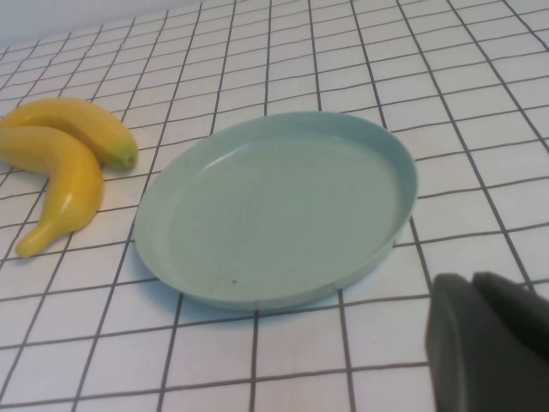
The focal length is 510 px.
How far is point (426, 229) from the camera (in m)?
0.306
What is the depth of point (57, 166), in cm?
38.7
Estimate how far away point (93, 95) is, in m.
0.547
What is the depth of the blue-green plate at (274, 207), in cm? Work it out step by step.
Actual size ≈ 18.0 cm
Edge pixels: (138, 247), (417, 177)
Apparent size = √((417 − 138)² + (247 − 177)²) = 288 px
Depth = focal length × actual size / apparent size = 510 × 18.0 / 288 = 31.9 cm
